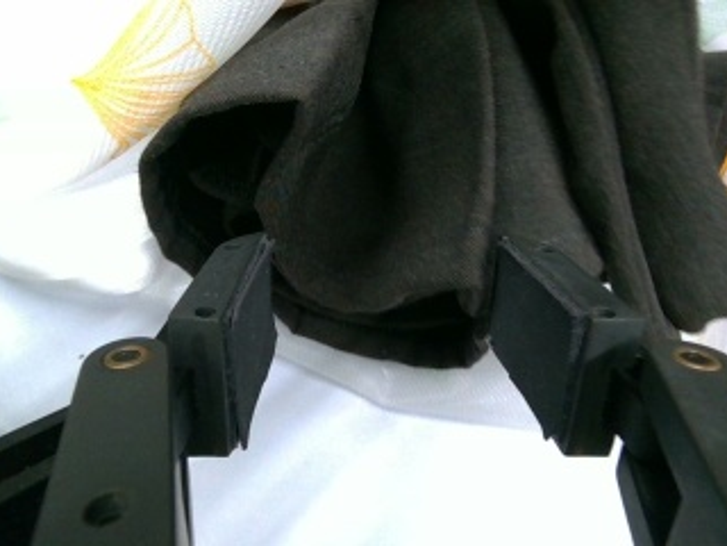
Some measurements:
Question: What's the camera depth reading for the surface at x=219, y=444? Measure in centimeters. Return JSON.
Answer: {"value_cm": 6.7}

Question: What's the camera depth reading for the surface at x=432, y=453? Measure in centimeters. Return JSON.
Answer: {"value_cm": 16.7}

Question: What's the camera depth reading for the surface at x=391, y=513? Measure in centimeters. Return JSON.
Answer: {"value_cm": 16.0}

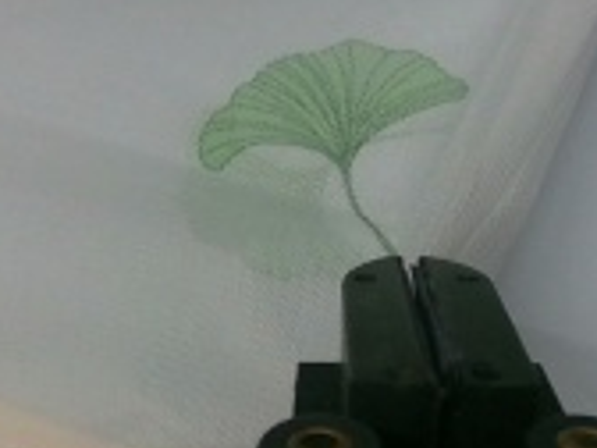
Question: What's the camera depth reading for the surface at x=474, y=144? Measure in centimeters. Return JSON.
Answer: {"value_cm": 16.1}

Question: What's the camera depth reading for the surface at x=140, y=272? Measure in centimeters. Return JSON.
Answer: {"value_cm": 15.6}

Question: What's the camera depth reading for the surface at x=161, y=200? Measure in centimeters. Return JSON.
Answer: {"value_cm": 16.8}

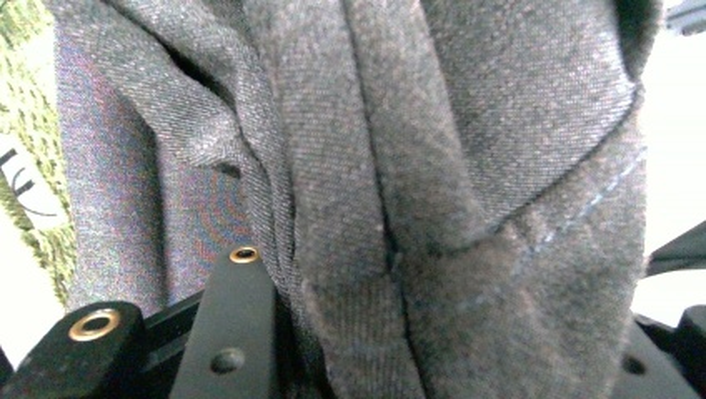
Question: What's the camera depth reading for the surface at x=27, y=100? Measure in centimeters. Return JSON.
Answer: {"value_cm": 29.3}

Question: What's the camera depth reading for the surface at x=683, y=261? Measure in centimeters. Return JSON.
Answer: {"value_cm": 37.2}

Question: What's the camera depth reading for the surface at x=52, y=303? Measure in centimeters. Return JSON.
Answer: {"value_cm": 22.0}

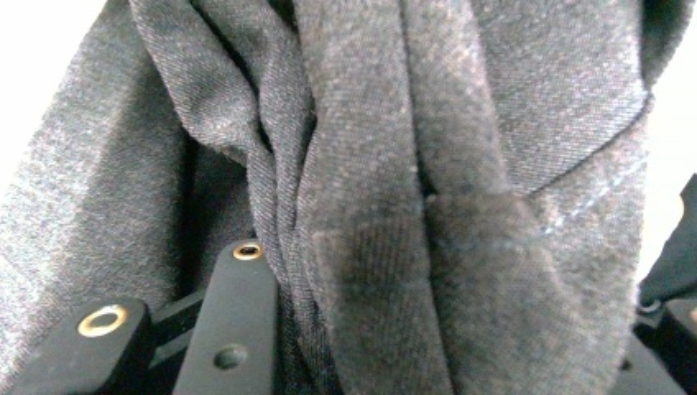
Question: What's the camera depth reading for the surface at x=331, y=139? Measure in centimeters. Return JSON.
Answer: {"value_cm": 5.8}

Question: What's the camera depth reading for the surface at x=183, y=313? Measure in centimeters. Return JSON.
Answer: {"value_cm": 7.7}

Question: What's the camera depth reading for the surface at x=237, y=84? Measure in centimeters. Return JSON.
Answer: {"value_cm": 7.5}

